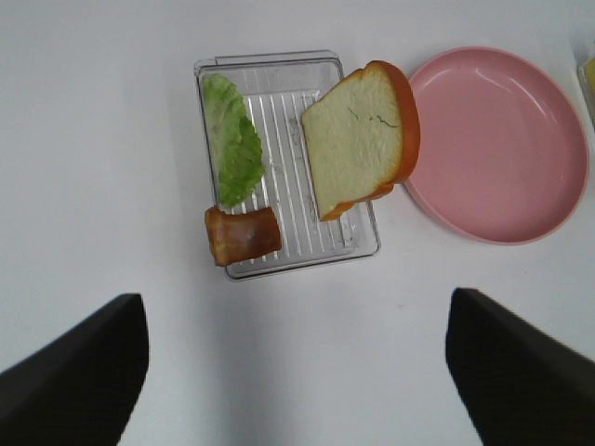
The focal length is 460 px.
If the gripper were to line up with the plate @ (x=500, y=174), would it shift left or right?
right

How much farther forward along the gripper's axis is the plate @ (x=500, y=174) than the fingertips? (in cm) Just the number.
35.4

